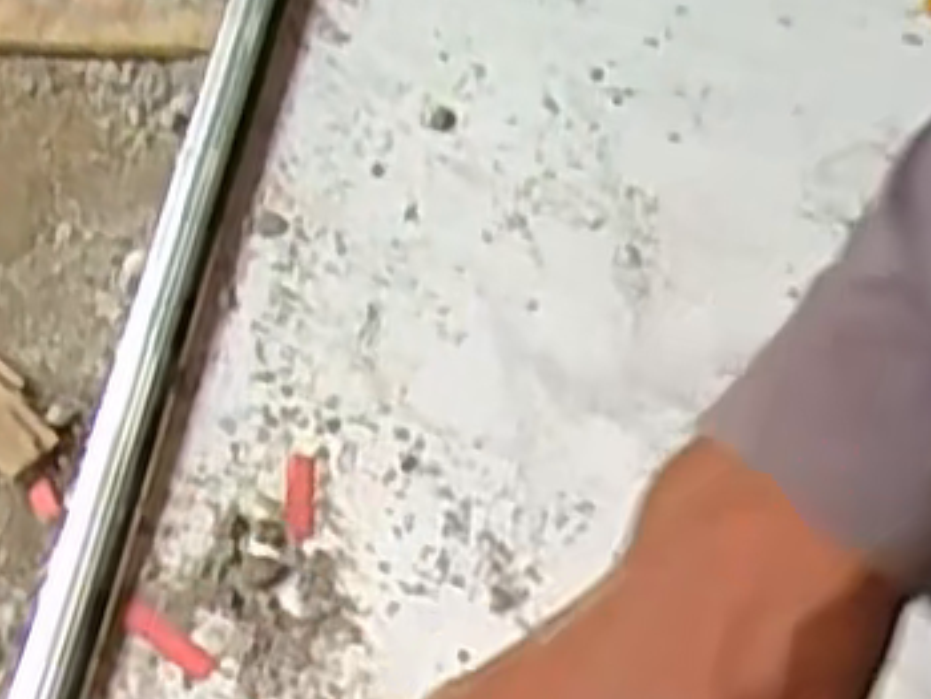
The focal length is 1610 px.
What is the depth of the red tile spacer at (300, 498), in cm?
56.2
